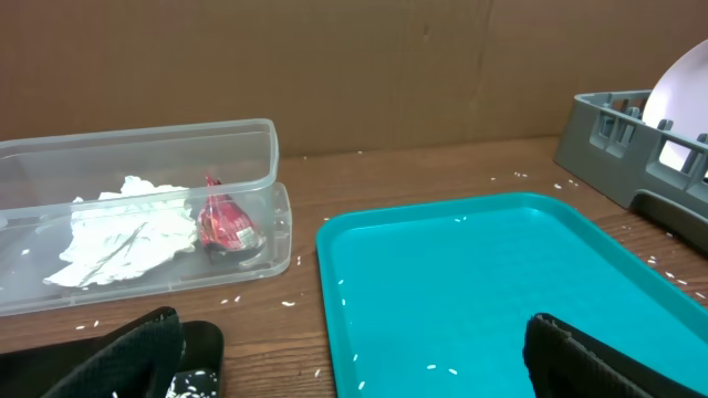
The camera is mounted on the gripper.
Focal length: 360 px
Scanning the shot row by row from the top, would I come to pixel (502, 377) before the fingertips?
No.
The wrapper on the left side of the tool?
Yes.
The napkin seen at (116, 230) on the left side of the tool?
Yes.
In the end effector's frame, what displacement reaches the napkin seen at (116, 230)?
Left by 212 millimetres, down by 92 millimetres, forward by 203 millimetres.
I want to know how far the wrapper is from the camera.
330 millimetres.
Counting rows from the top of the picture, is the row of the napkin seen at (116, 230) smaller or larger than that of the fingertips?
Smaller.
